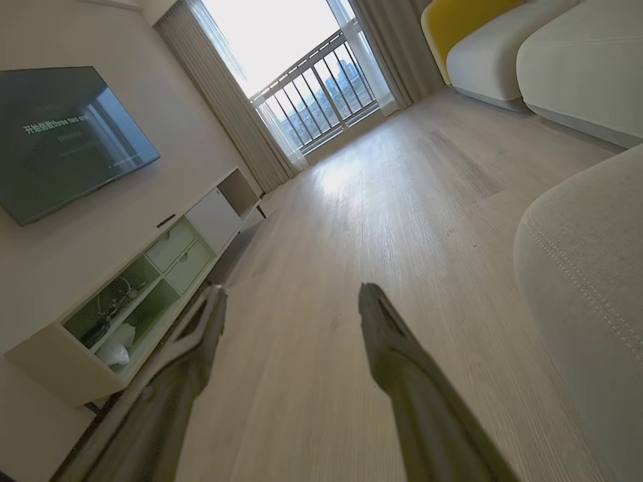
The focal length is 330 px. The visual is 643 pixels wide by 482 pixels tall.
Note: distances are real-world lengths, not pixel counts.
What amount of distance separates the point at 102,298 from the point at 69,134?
102.2 centimetres

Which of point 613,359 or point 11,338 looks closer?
point 613,359

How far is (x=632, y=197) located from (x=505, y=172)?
102.0 cm

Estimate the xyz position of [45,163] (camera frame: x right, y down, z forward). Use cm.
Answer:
(-138.4, -39.3, 151.5)

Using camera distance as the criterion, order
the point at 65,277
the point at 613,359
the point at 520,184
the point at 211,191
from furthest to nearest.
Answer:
the point at 211,191, the point at 65,277, the point at 520,184, the point at 613,359

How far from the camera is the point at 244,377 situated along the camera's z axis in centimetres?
110.6

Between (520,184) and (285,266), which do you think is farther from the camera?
(285,266)

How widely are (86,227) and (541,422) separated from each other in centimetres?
197.0

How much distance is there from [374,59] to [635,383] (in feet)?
11.959

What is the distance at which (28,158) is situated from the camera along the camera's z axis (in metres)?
1.445

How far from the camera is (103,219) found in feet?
5.755

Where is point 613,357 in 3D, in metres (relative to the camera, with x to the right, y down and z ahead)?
(0.219, 0.088, 0.262)

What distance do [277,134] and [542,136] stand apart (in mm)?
2681

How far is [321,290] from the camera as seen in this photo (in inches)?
50.89

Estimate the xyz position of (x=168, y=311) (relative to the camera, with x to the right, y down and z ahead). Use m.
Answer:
(-0.735, 0.343, 1.533)

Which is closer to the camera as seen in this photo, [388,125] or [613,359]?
[613,359]

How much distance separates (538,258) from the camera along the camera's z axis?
1.292ft

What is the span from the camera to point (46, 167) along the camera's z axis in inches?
59.55

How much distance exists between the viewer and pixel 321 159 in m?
3.551

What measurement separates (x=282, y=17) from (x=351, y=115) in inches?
46.34

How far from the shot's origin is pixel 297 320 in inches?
48.05

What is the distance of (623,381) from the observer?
0.249m

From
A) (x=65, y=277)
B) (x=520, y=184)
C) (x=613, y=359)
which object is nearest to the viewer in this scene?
(x=613, y=359)
